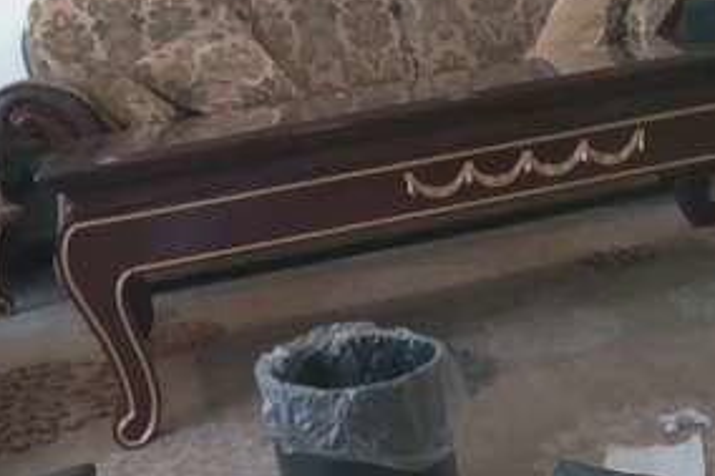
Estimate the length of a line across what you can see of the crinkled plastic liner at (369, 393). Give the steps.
Actual size ≈ 23.1 cm
Endpoints: (258, 377), (458, 406)
Size in the image = √((458 - 258)² + (406 - 377)²) = 202 px
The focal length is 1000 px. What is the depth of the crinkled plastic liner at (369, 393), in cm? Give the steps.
Depth = focal length × actual size / size in the image = 1000 × 23.1 / 202 = 114.4 cm
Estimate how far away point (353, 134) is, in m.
1.686
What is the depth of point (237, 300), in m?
2.664
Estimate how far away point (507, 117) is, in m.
1.735
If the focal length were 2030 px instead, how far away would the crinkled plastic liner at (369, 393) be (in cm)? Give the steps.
Depth = focal length × actual size / size in the image = 2030 × 23.1 / 202 = 232.1 cm
